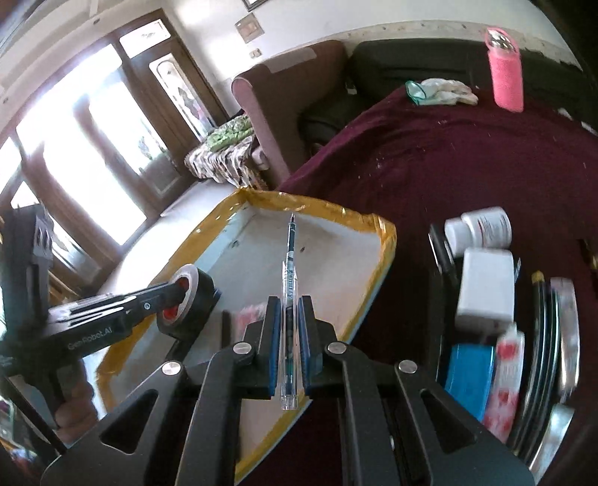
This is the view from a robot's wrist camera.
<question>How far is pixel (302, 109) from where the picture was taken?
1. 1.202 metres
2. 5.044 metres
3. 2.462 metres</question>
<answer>1. 1.202 metres</answer>
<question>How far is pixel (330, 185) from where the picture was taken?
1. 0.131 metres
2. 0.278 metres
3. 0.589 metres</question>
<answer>2. 0.278 metres</answer>
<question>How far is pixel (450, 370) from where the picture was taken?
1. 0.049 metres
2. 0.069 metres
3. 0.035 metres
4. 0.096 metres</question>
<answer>4. 0.096 metres</answer>
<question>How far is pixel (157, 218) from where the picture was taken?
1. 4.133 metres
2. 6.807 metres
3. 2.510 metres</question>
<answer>3. 2.510 metres</answer>
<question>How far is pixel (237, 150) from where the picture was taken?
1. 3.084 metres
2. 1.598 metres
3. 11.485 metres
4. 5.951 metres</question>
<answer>2. 1.598 metres</answer>
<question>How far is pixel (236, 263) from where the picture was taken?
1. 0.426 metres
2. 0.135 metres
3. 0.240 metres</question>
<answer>3. 0.240 metres</answer>
